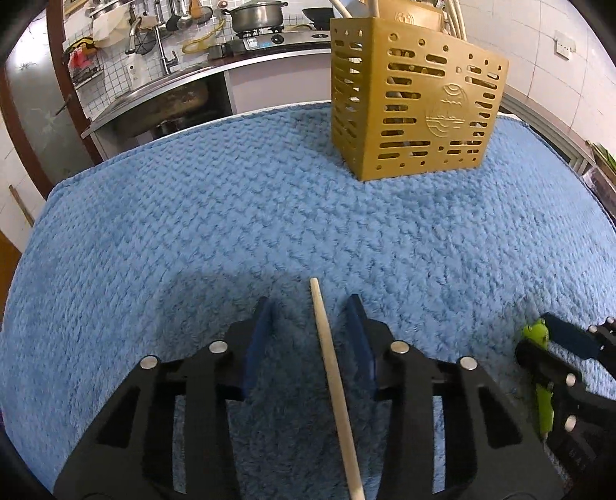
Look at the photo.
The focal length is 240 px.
Question: Please determine how far apart the pale wooden chopstick at pixel <335, 381> and point <306, 380> are. Answer in mm.
Answer: 14

Question: Estimate the camera's range to the blue towel at pixel <231, 215>. Answer in mm.
Answer: 168

Question: what's the real distance point <182, 69> to point <280, 254>
Answer in mm.
Answer: 1300

